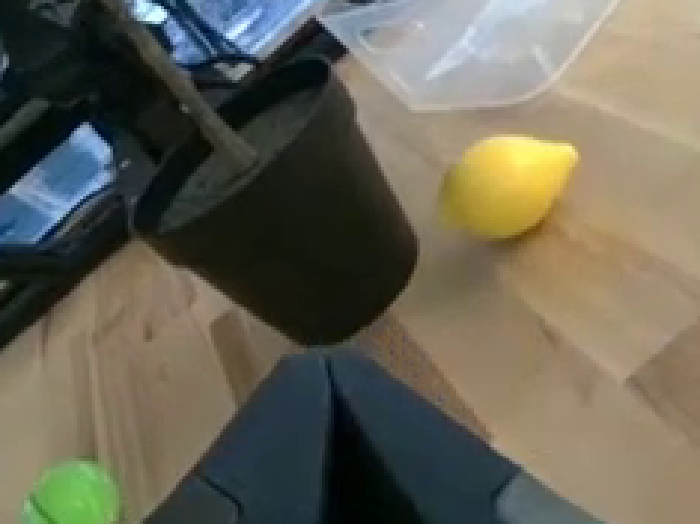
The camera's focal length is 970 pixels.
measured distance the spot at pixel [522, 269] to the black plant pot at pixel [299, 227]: 96 millimetres
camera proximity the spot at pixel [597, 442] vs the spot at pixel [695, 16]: The spot at pixel [597, 442]
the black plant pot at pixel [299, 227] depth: 423 millimetres
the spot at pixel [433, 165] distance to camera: 533 millimetres
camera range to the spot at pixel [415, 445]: 81 millimetres
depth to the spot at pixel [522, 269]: 417 millimetres
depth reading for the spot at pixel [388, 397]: 92 millimetres
